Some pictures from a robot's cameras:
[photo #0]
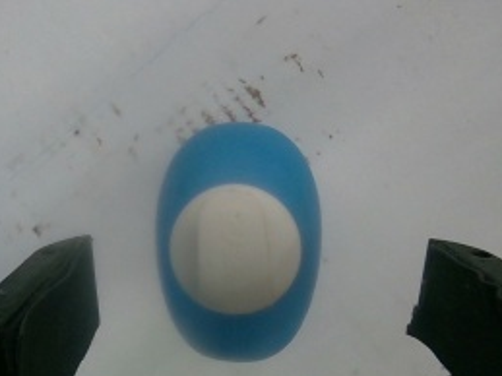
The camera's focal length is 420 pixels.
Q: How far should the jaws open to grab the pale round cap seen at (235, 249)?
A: approx. 0.033 m
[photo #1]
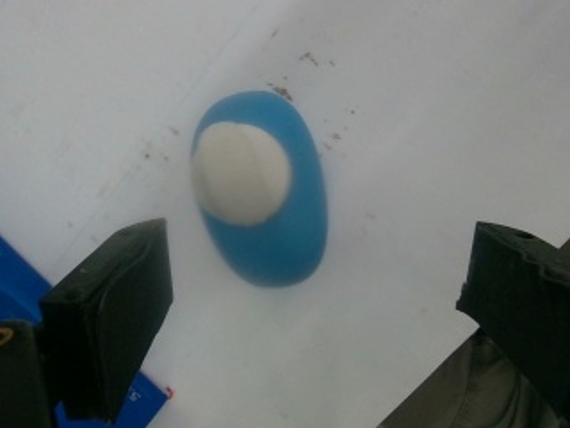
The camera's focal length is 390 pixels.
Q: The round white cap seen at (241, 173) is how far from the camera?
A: approx. 0.121 m
